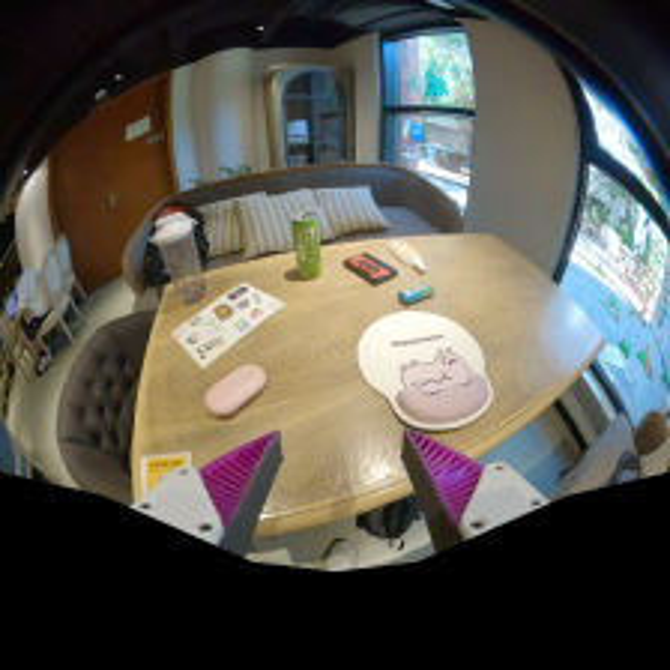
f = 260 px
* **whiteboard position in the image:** can't see any whiteboard
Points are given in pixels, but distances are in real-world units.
* **the spot at (x=312, y=423)–the spot at (x=294, y=524) distance:** 14.4 cm
* **pixel of the printed sheet:** (x=228, y=318)
* **the spot at (x=264, y=186) depth (from camera):** 137.2 cm
